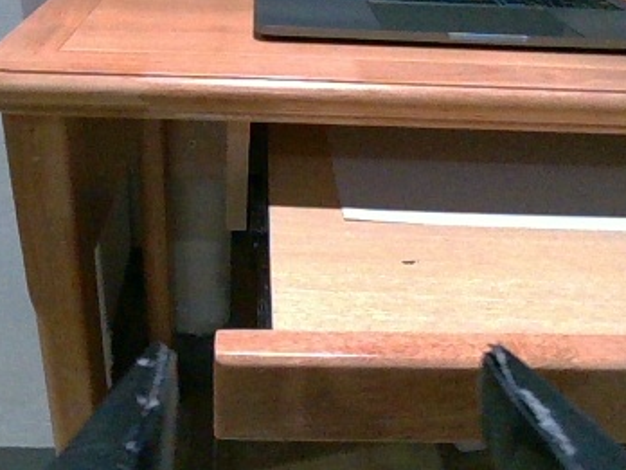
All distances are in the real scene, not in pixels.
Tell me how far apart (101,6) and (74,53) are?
0.392ft

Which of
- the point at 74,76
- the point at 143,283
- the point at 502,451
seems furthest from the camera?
the point at 143,283

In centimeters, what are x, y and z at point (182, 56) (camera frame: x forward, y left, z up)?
(41.4, 7.6, 10.4)

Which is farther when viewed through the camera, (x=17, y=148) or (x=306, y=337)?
(x=17, y=148)

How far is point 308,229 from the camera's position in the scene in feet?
1.351

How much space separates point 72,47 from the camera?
1.369 feet

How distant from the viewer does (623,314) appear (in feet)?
1.183

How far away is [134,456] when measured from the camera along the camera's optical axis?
78 millimetres

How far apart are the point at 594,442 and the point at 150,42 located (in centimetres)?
40.3

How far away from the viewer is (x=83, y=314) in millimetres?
477

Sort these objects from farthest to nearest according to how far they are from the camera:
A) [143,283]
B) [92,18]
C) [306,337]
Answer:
1. [143,283]
2. [92,18]
3. [306,337]

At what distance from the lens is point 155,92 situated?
38.2cm

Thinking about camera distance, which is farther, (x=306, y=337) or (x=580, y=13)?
(x=580, y=13)

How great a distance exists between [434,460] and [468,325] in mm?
840

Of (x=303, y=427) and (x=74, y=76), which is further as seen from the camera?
(x=74, y=76)

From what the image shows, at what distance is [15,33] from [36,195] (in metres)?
0.105

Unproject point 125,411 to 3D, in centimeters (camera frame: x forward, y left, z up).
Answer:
(8.2, 2.2, -2.0)

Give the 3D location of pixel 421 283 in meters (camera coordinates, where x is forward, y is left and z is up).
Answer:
(0.372, -0.055, -0.025)

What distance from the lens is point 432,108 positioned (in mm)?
403

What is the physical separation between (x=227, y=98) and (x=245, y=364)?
162mm

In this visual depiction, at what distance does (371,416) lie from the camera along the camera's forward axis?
1.007 ft

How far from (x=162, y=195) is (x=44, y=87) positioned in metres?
0.592

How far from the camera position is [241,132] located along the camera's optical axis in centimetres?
42.2
